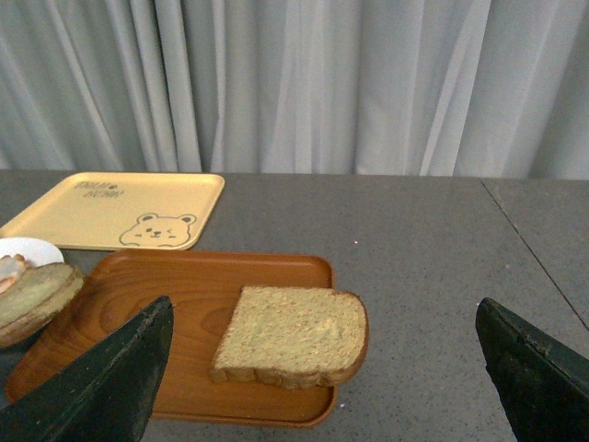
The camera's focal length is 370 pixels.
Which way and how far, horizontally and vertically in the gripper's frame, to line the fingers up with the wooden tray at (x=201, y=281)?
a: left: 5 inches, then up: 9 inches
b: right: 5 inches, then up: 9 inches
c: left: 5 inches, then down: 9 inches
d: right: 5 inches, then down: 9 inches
c: left: 5 inches, then down: 9 inches
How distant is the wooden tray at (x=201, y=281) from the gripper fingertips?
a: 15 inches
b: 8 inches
a: 15 inches
